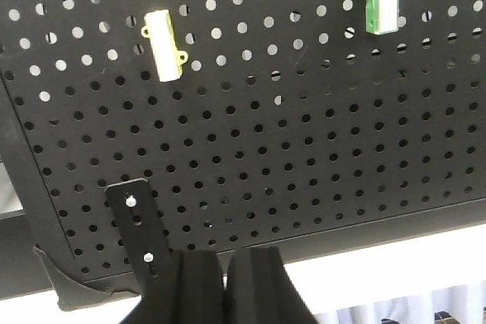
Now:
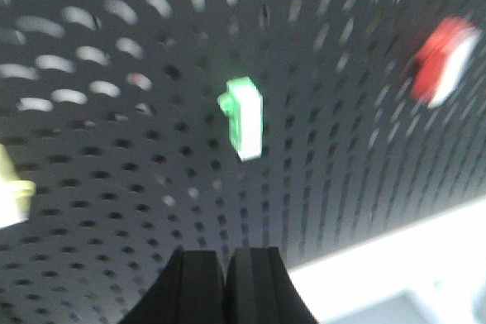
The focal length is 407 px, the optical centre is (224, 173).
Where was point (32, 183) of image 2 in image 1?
[189, 56]
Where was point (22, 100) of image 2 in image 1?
out of view
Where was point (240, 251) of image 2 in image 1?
on the gripper
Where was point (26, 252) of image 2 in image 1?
[176, 134]
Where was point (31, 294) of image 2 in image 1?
[175, 185]
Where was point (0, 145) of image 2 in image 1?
[170, 13]
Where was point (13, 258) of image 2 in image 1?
[165, 139]
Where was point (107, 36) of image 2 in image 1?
out of view
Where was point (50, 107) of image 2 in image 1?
out of view
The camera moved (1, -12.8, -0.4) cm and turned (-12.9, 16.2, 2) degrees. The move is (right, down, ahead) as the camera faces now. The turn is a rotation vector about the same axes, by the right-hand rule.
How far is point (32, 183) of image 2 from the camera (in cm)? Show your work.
Same point in image 1: (189, 56)
Lens distortion: small
Without the rotation = (189, 56) rotated by (12.9, -16.2, -2) degrees = (49, -62)
Shift in y = -62 - 183 = -245 px
Pixels from centre = -62 - 173 = -235 px
Depth = (focal length * move down - pixels from centre * move ahead) / shift = (407 * (-12.8) - (-235) * (-0.4)) / (-245) = (-5209.6 - 94) / (-245) = -5303.6 / (-245) = 21.6 cm
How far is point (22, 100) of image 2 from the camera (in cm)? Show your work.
Same point in image 1: out of view, so can't triangulate
Estimated depth ~ 19.1 cm
